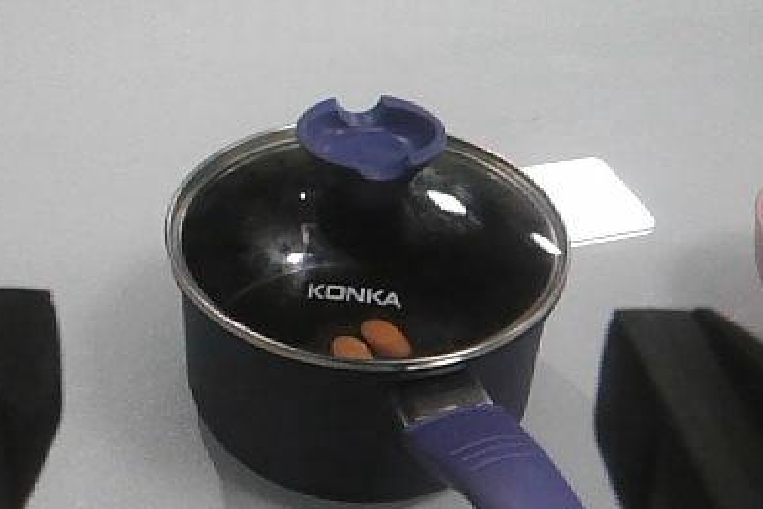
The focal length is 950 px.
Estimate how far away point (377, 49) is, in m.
0.744
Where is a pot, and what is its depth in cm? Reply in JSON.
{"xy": [383, 313], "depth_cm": 35.1}
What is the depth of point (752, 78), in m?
0.724
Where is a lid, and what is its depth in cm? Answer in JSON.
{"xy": [397, 220], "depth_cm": 39.2}
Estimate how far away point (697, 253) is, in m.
0.538
